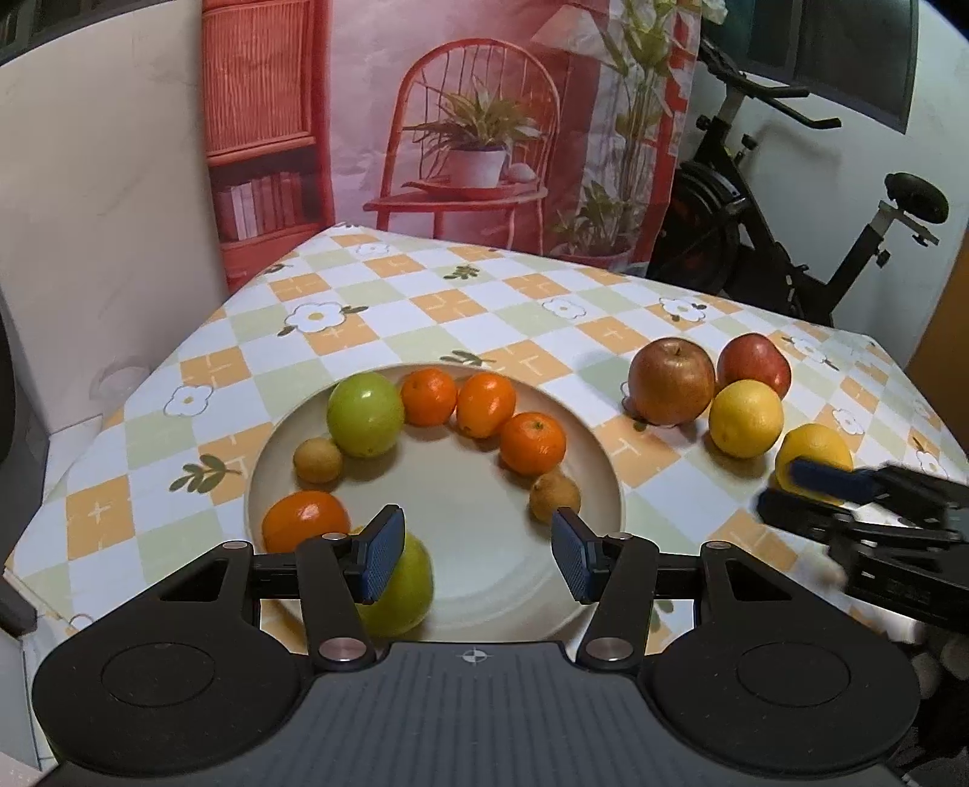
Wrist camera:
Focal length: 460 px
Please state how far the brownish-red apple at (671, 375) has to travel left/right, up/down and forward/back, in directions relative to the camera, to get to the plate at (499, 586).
118 mm left; 108 mm down; 72 mm back
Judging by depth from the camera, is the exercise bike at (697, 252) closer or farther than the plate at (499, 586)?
Farther
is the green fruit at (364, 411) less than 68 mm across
Yes
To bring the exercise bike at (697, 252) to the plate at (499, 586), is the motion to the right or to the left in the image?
Left
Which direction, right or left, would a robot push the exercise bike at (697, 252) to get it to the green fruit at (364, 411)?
Left
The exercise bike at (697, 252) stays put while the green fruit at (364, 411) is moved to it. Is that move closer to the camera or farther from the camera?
Farther
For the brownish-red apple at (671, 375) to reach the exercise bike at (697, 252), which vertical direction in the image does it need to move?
Up
